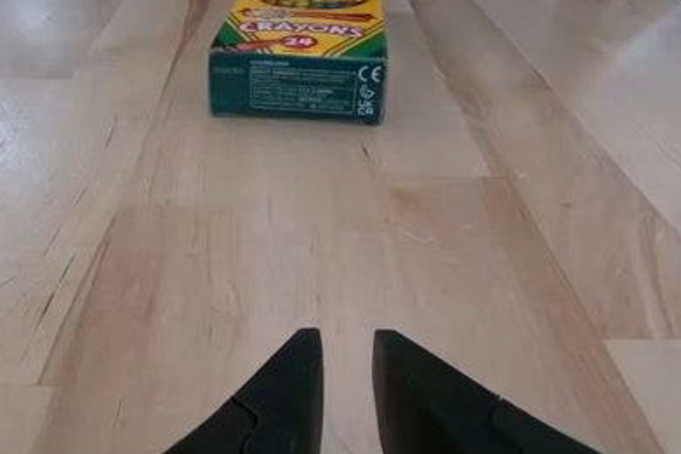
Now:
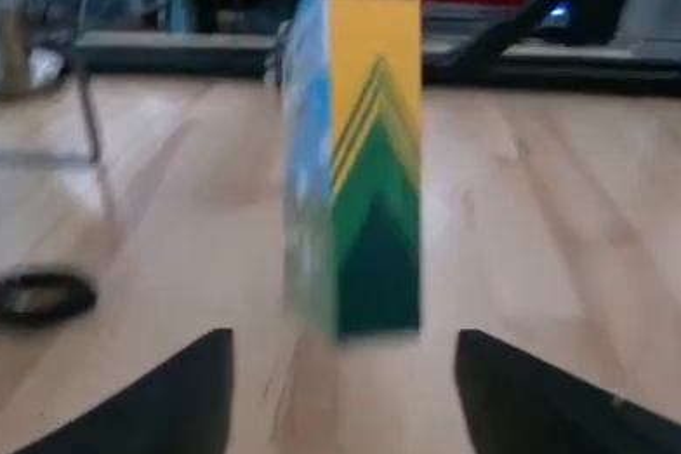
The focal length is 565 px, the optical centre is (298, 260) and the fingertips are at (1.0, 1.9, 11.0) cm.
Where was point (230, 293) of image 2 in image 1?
[17, 178]
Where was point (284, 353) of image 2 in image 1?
[82, 249]
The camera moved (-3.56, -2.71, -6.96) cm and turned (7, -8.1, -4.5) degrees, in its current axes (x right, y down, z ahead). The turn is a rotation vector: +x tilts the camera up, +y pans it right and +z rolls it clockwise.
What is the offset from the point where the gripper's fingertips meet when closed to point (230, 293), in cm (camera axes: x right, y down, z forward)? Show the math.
Same point in image 1: (17, 178)
Lens distortion: small
Without the rotation = (17, 178) rotated by (-7, 8.1, 4.5) degrees = (117, 233)
Shift in x = 117 − 230 = -113 px
Pixels from centre = 117 − 298 = -181 px
Depth = (focal length × move right − pixels from centre × move ahead) ÷ shift = (565 × (-3.56) − (-181) × (-6.96)) ÷ (-113) = (-2011.4 − 1259.76) ÷ (-113) = -3271.16 ÷ (-113) = 28.9 cm
Right of the camera = (x − centre x) × depth ÷ focal length = (230 − 298) × 28.9 ÷ 565 = -3.5 cm
Down from the camera = (y − centre y) × depth ÷ focal length = (293 − 260) × 28.9 ÷ 565 = 1.7 cm
Offset = (right, down, depth) − fingertips = (-3.5, 1.7, 28.9) − (1.0, 1.9, 11.0) = (-4.5, -0.2, 17.9) cm
Is that point where the fingertips would close? no
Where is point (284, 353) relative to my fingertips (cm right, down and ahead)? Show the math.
Same point in image 1: (82, 249)
Lens distortion: small
Without the rotation = (82, 249) rotated by (-7, 8.1, 4.5) degrees = (168, 304)
Shift in x = 168 − 284 = -116 px
Pixels from centre = 168 − 298 = -130 px
Depth = (focal length × move right − pixels from centre × move ahead) ÷ shift = (565 × (-3.56) − (-130) × (-6.96)) ÷ (-116) = (-2011.4 − 904.8) ÷ (-116) = -2916.2 ÷ (-116) = 25.1 cm
Right of the camera = (x − centre x) × depth ÷ focal length = (284 − 298) × 25.1 ÷ 565 = -0.6 cm
Down from the camera = (y − centre y) × depth ÷ focal length = (353 − 260) × 25.1 ÷ 565 = 4.1 cm
Offset = (right, down, depth) − fingertips = (-0.6, 4.1, 25.1) − (1.0, 1.9, 11.0) = (-1.6, 2.2, 14.1) cm
Is that point where the fingertips would close? no
